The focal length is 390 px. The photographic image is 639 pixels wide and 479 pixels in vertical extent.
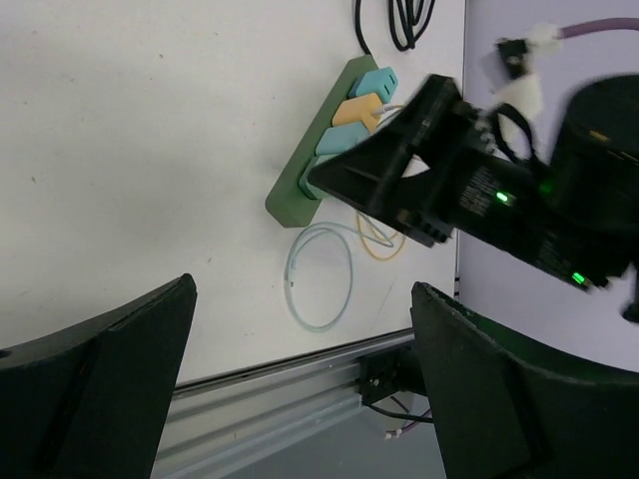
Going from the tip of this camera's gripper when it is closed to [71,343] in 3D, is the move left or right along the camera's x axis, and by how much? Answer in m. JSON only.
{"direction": "left", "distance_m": 0.048}

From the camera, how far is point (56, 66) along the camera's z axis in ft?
0.888

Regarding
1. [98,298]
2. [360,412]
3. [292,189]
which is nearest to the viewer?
[98,298]

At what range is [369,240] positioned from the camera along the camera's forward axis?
549mm

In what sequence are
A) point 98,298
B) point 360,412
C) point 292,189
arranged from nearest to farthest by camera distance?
point 98,298, point 292,189, point 360,412

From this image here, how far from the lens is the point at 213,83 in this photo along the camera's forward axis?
1.184 ft

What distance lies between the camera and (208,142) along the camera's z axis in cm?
35.9

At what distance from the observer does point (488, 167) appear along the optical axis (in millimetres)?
253

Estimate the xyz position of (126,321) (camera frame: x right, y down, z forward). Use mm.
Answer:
(-49, 20, 99)

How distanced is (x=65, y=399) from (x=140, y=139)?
0.926 ft

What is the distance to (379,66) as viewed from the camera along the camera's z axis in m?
0.556

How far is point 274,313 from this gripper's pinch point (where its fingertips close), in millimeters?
285

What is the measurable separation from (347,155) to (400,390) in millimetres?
427

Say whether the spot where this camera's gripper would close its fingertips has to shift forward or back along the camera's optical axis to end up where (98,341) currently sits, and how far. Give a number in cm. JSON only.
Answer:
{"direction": "back", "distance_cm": 6.3}

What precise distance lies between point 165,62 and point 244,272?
202 mm

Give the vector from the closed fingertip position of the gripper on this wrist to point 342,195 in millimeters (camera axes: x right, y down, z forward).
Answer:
(24, -52, 139)

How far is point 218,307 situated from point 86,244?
0.129m

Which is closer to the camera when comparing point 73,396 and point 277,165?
point 73,396

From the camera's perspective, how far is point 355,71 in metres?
0.494

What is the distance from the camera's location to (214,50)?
0.361 m

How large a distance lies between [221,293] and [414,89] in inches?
18.16

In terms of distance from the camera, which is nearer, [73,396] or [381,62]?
[73,396]

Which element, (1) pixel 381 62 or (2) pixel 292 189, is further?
(1) pixel 381 62

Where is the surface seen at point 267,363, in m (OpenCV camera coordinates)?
(-0.055, 0.132, 0.422)

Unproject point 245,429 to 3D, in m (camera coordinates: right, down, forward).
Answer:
(-0.075, 0.192, 0.398)

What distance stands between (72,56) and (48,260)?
147mm

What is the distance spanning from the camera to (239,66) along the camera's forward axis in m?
0.381
